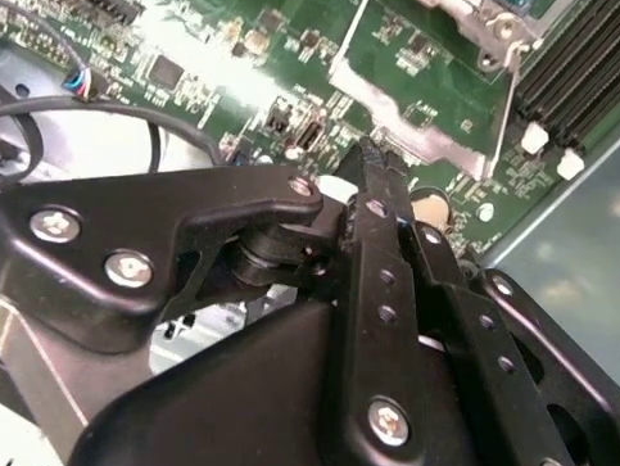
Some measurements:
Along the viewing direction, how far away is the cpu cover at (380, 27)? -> Looking through the camera, the cpu cover at (380, 27) is about 183 mm away.
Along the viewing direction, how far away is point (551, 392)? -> Looking through the camera, point (551, 392) is about 101 mm away.
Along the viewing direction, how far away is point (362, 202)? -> Looking through the camera, point (362, 202) is about 125 mm away.
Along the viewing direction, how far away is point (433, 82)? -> Looking through the camera, point (433, 82) is about 194 mm away.
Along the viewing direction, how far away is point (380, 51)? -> Looking through the camera, point (380, 51) is about 188 mm away.
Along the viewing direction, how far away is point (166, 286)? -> Looking through the camera, point (166, 286) is about 72 mm away.
